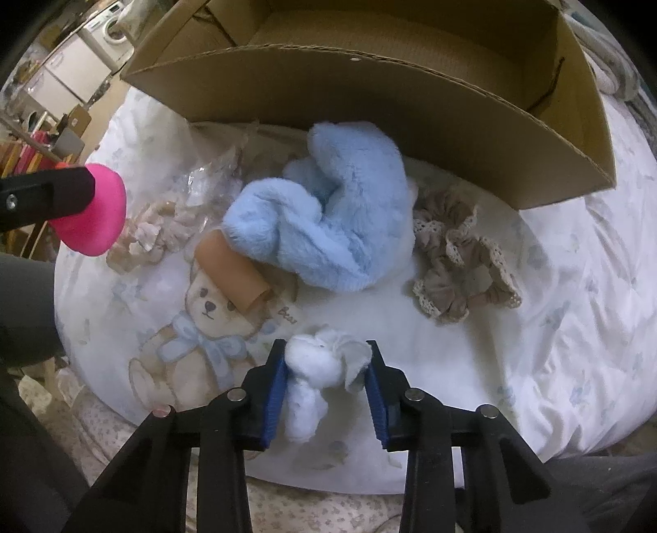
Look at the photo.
At what distance from the camera does the point at (207, 331) appear?
13.2 centimetres
From the camera, how far is the point at (324, 359)?
10.1 centimetres
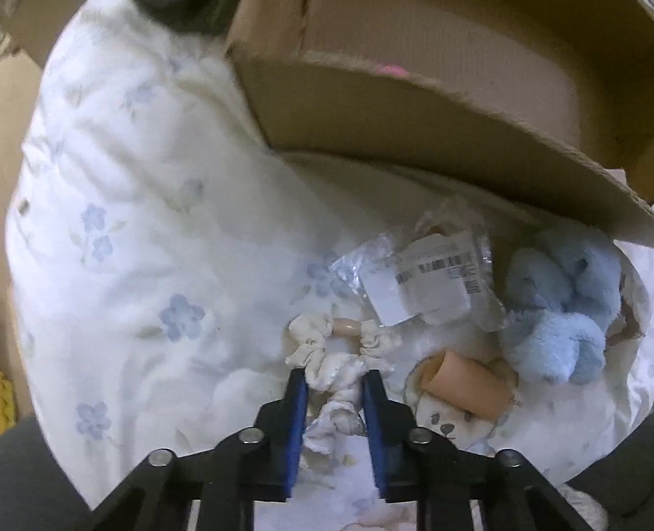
At what distance from the camera does the point at (175, 481) appear?
5.5 centimetres
From the camera, how far is the point at (456, 211)?
14.3 centimetres
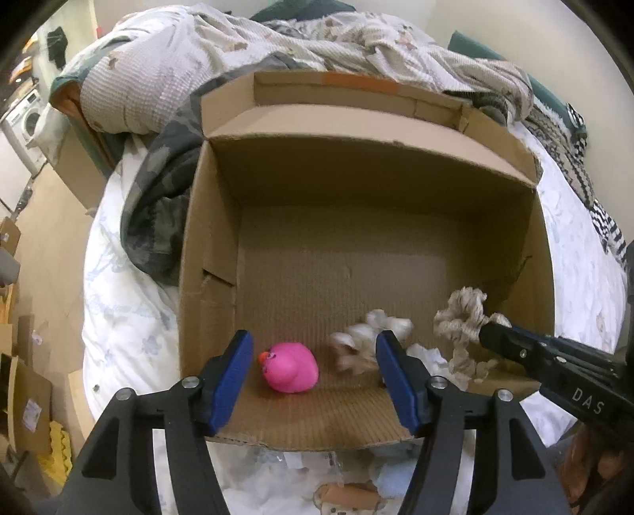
At what distance from the camera does the point at (238, 170) appear?
16.7 centimetres
From the camera, how far is the point at (282, 152)?
14.9 centimetres
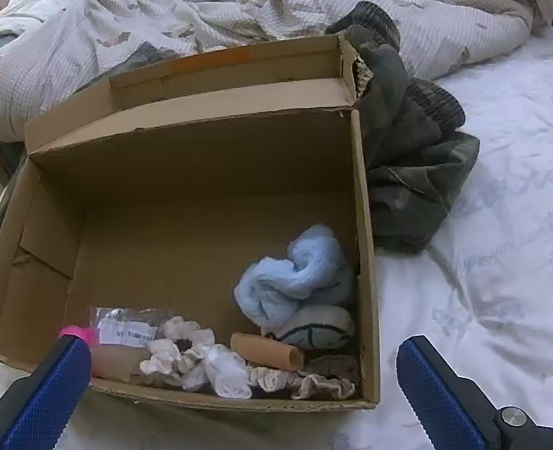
At what distance from the camera does the point at (182, 69) appear?
40.2 centimetres
From the camera, how far is the point at (456, 413)?
7.0 centimetres
